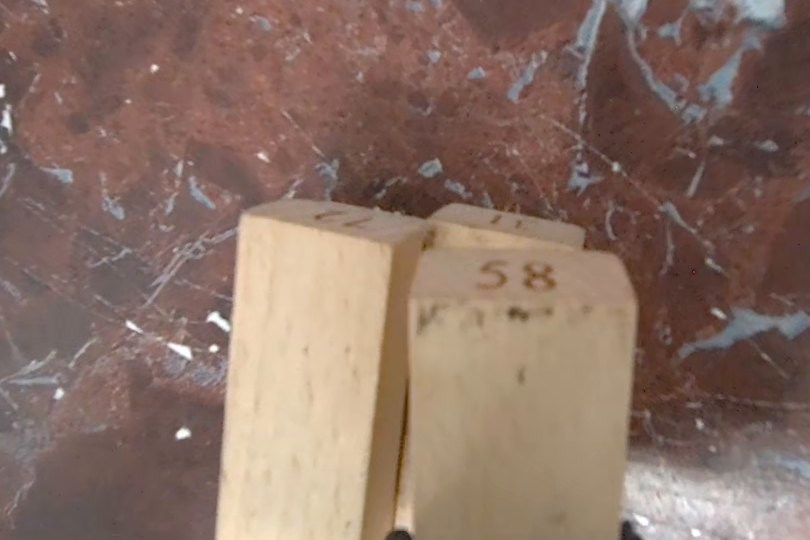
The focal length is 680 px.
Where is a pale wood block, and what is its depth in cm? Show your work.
Location: (518, 318)
Edge pixels: (414, 507), (621, 509)
Apparent size = sqrt((621 - 414)^2 + (509 - 507)^2) = 207 px
Real size: about 2.4 cm
Distance = focal length * real size / apparent size = 680 * 2.4 / 207 = 7.9 cm
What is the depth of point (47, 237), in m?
0.144
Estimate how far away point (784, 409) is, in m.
0.116
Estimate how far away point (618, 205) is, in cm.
11.8
